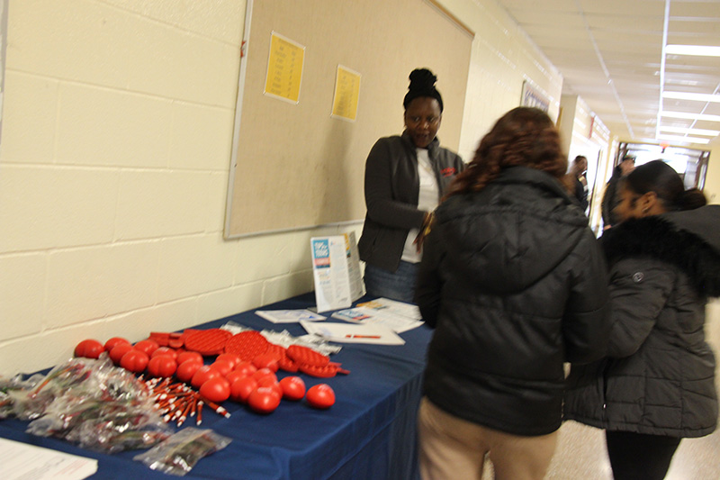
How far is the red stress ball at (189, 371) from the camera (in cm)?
147.5
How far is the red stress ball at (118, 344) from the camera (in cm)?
158.6
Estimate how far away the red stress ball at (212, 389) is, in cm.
137.8
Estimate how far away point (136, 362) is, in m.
1.488
